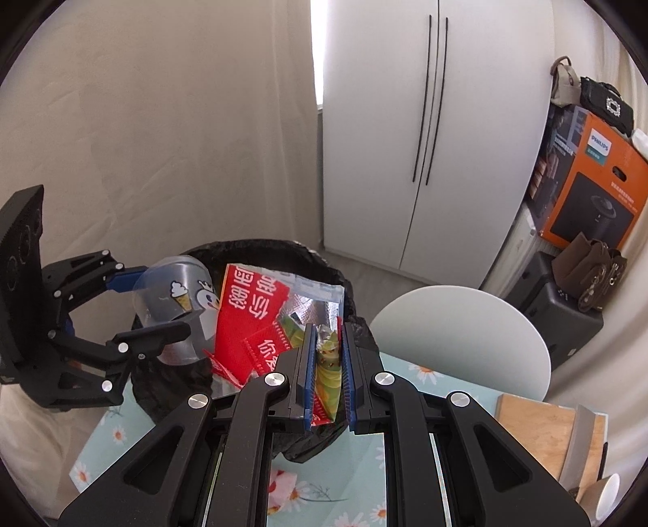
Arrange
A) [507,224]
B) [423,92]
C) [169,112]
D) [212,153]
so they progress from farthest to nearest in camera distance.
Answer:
[507,224] → [423,92] → [212,153] → [169,112]

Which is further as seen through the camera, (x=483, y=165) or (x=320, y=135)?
(x=320, y=135)

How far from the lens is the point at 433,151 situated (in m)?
0.91

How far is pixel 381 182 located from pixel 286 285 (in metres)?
1.11

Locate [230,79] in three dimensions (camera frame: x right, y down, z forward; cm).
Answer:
(-25.9, -53.2, 51.3)

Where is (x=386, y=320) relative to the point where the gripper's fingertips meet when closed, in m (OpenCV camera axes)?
(0.110, 0.053, 0.295)

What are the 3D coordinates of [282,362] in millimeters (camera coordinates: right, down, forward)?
(-16, 37, 94)

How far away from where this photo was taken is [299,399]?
0.07 m

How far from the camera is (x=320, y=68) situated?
0.85 metres

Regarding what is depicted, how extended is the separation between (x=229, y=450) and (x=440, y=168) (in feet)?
3.78

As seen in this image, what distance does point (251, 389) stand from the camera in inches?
2.87

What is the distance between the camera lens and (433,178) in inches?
39.00

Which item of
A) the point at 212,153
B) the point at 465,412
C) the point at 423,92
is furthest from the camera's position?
the point at 423,92

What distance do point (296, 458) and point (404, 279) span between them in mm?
1410

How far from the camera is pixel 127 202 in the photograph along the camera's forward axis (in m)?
0.41

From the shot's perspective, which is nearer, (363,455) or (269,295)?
(269,295)

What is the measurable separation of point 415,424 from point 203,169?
71.0 cm

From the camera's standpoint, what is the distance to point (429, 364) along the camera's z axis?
0.41 meters

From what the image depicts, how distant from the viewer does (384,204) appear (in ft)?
3.94

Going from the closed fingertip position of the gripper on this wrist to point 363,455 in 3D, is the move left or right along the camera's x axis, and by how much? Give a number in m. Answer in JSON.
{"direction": "right", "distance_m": 0.054}

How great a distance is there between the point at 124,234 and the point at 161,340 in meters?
0.48

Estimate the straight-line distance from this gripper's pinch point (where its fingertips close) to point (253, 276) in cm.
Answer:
6.4

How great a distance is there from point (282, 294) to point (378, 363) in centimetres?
8.0

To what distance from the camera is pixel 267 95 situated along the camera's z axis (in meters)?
0.67

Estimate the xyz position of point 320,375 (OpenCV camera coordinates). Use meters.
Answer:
(-0.002, 0.055, 0.122)

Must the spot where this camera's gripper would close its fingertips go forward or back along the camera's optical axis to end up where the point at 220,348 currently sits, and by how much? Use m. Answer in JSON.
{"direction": "forward", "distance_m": 0.025}

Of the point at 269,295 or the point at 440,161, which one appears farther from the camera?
the point at 440,161
